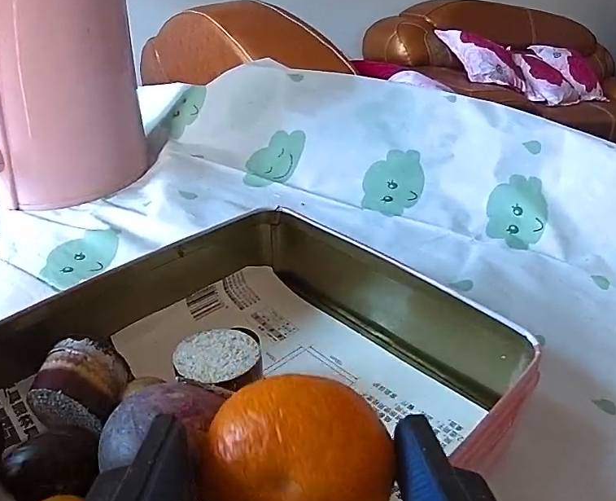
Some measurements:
Q: please estimate depth for the large orange at (300,460)
A: It's roughly 3.8 inches from the lens.
Q: Between the point at (72,467) and the rectangular tin box at (362,257), which is at greater depth?
A: The rectangular tin box at (362,257) is deeper.
Q: Can you tell if the pink kettle at (45,70) is closer to the camera than the point at (306,120)? (Y/N)
A: Y
Q: When you look at this picture and think about how far things are from the camera, which would you say is nearer, the point at (476,321) or the point at (43,276)?
A: That would be the point at (476,321).
